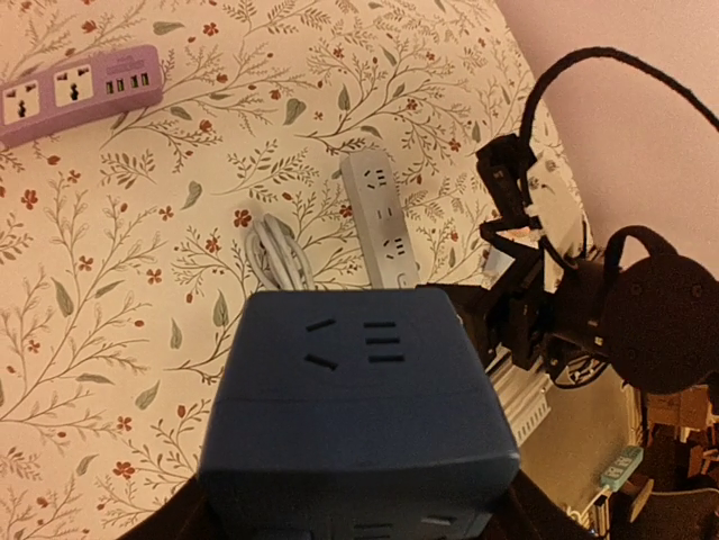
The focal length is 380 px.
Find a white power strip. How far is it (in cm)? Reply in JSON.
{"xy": [367, 177], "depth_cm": 36.2}
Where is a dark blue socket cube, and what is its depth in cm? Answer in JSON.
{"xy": [357, 426], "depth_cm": 6.4}
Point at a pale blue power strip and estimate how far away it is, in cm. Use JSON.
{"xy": [618, 473], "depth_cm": 62.0}
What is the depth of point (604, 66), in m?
0.49
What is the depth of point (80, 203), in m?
0.26
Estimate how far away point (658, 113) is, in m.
0.45
